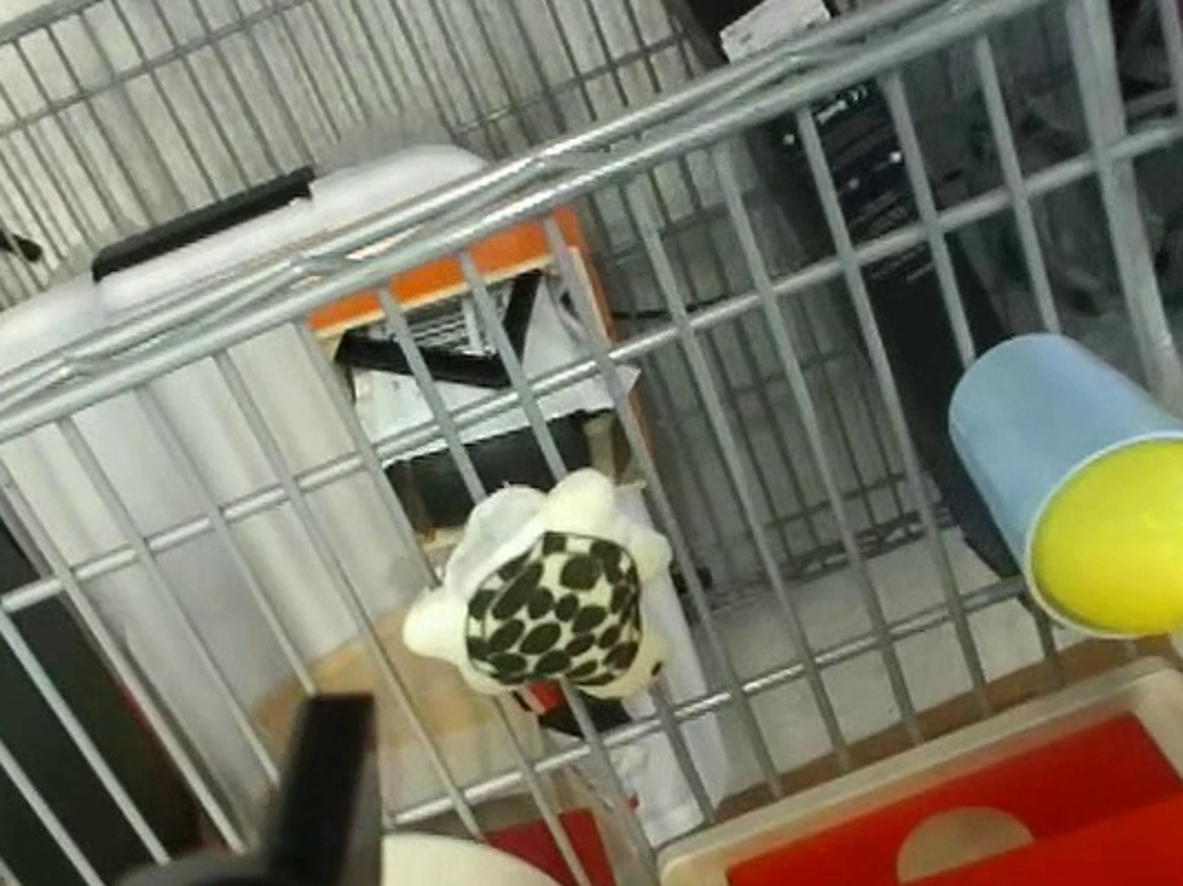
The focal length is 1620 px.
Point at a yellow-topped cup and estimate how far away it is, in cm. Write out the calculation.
Position in the image: (1119, 496)
Opposite edges: (1031, 588), (1158, 404)
Apparent span = sqrt((1158 - 1031)**2 + (588 - 404)**2) = 224 px
True span ~ 4.5 cm
Distance = focal length * true span / apparent span = 1620 * 4.5 / 224 = 32.5 cm
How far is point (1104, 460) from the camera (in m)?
0.324
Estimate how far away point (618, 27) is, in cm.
94.1
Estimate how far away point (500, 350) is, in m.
0.704
